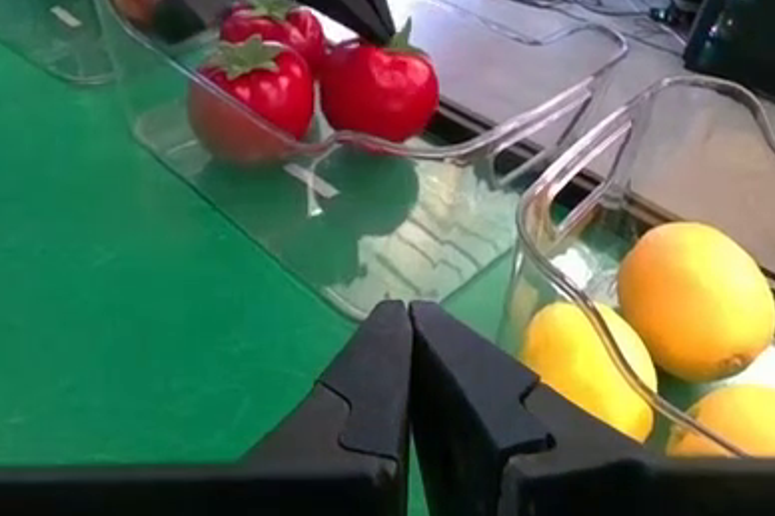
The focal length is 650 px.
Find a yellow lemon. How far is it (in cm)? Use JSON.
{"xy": [696, 299], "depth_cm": 26.3}
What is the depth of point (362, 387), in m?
0.07
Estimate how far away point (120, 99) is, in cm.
41.2
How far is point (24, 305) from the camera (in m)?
0.29
